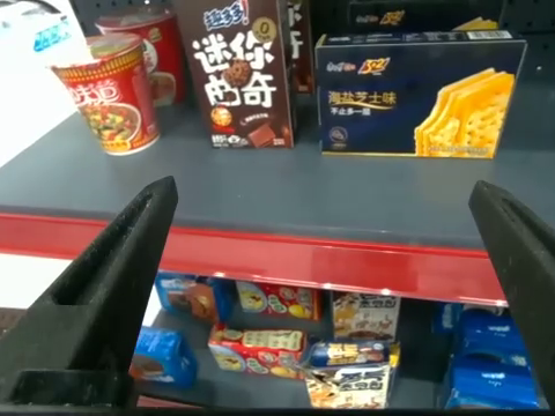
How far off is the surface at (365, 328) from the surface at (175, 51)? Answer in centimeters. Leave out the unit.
47.9

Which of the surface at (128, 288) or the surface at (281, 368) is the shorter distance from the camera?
surface at (128, 288)

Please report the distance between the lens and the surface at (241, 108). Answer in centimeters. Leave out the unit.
35.1

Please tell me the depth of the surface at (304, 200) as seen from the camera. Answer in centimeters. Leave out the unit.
29.7

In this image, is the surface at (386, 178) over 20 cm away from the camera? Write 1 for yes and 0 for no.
1

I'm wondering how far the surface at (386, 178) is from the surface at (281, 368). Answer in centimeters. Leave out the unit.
38.7

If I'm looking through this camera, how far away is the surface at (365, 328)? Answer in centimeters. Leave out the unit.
59.2

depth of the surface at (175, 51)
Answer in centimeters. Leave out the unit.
44.3

